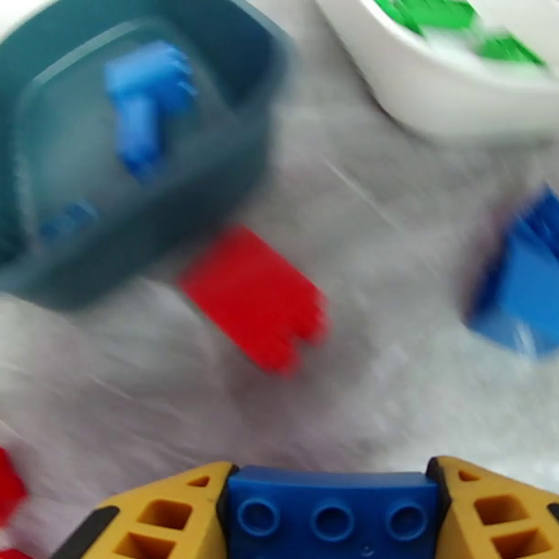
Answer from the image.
- Suppose a robot drags the dark teal tray at [47, 155] a little to the left. Relative to the image, is that toward the centre or away from the centre?
- Away from the centre
- Relative to the blue brick at [530, 305], is a rightward gripper move in the camera view a move away from or toward it?
- Toward
